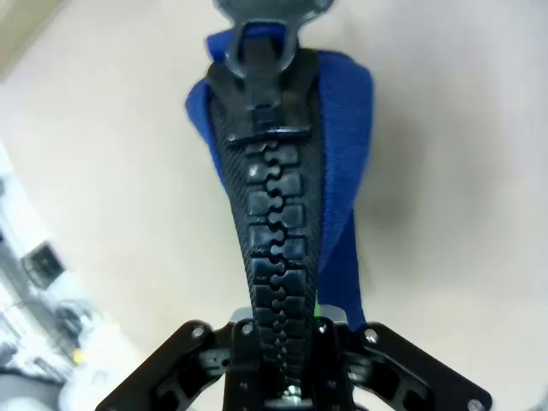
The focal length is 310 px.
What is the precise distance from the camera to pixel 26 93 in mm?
238

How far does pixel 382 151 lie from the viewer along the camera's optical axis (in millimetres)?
199

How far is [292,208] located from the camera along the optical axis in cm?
7.6

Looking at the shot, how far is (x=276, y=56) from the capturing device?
3.09 inches

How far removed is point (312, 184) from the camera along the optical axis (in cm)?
7.7

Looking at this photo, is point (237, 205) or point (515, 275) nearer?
point (237, 205)

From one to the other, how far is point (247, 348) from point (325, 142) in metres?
0.07

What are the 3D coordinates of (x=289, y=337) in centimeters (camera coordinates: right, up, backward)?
(0.5, -3.5, -8.3)

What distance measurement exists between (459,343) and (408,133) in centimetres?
22.8

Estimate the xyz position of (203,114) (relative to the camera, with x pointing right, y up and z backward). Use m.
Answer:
(-0.022, 0.030, -0.091)

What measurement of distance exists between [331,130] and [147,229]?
242mm

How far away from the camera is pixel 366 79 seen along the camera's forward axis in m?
0.09

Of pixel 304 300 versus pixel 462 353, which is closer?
pixel 304 300

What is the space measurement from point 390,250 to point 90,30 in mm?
306

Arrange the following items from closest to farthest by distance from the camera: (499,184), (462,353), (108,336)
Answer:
(499,184) → (462,353) → (108,336)

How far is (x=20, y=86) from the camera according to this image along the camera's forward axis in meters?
0.23

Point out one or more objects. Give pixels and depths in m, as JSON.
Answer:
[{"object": "black zipper teeth", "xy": [271, 223], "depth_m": 0.077}]

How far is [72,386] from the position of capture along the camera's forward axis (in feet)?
1.44
